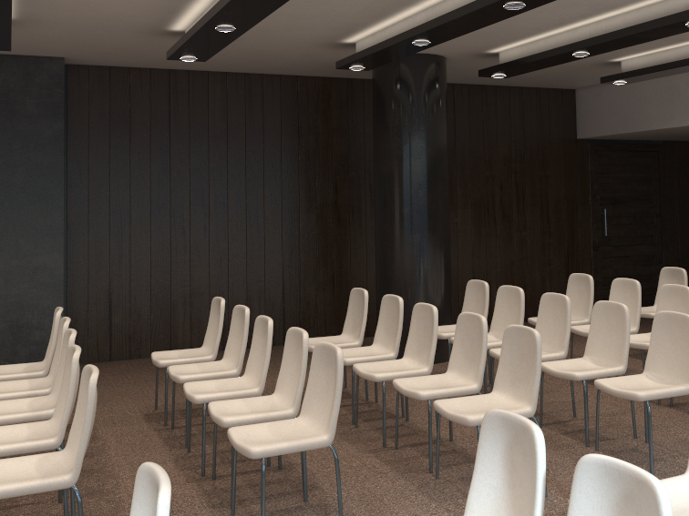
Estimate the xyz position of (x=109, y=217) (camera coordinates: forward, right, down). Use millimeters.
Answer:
(8609, -2504, -446)

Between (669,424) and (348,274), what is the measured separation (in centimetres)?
455

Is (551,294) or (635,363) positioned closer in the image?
(551,294)

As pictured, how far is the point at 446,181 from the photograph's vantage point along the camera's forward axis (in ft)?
27.0

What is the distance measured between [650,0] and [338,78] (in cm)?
438

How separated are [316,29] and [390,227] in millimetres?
2296

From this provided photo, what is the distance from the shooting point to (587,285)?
7847mm

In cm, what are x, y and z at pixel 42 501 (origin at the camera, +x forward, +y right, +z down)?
(474, -169, 135)

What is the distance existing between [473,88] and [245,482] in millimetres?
6738

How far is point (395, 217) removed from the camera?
8121 mm

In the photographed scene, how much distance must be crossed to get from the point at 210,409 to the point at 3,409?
1.26 m

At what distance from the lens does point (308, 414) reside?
449cm

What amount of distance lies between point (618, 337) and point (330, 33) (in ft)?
11.5

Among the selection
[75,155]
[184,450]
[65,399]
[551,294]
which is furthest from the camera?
[75,155]

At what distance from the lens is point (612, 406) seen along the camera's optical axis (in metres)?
6.45

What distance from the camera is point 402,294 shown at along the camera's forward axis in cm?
816

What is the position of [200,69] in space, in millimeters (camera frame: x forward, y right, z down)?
(8795, -1619, -2106)

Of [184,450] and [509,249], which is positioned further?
[509,249]

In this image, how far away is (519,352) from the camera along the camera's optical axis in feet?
16.0

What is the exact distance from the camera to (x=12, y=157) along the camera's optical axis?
7.84 metres

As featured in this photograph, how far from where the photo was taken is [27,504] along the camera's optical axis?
471 cm

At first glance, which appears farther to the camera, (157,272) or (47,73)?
(157,272)

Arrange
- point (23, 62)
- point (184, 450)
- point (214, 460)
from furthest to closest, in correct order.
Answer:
1. point (23, 62)
2. point (184, 450)
3. point (214, 460)
